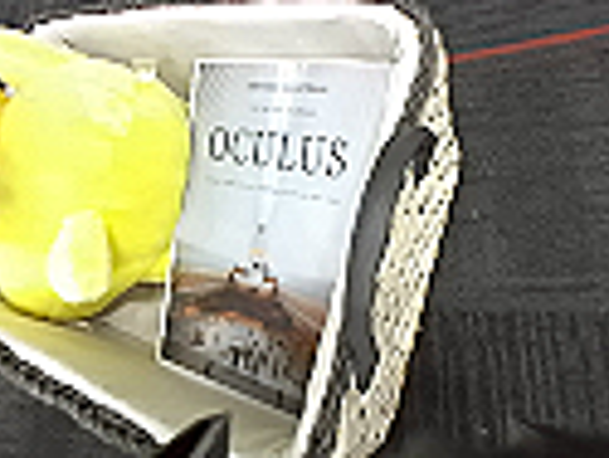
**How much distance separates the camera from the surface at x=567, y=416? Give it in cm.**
31.9

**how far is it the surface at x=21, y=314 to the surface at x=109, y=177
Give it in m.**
0.163

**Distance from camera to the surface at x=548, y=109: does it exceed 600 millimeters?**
no

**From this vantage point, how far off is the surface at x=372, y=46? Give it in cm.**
28.3

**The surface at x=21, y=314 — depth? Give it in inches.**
14.4

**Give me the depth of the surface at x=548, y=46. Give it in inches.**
15.8

